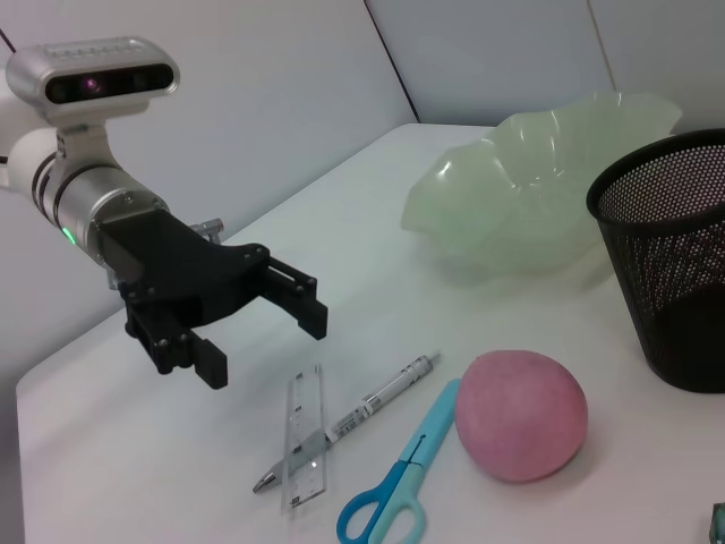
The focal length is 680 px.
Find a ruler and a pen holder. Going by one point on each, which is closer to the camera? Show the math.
Ruler: pixel (306, 482), depth ≈ 41.6 cm
Pen holder: pixel (655, 203), depth ≈ 36.6 cm
Comparison: 36.6 < 41.6
Closer: pen holder
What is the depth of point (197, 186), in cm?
86.9
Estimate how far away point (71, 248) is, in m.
0.813
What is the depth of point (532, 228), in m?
0.556
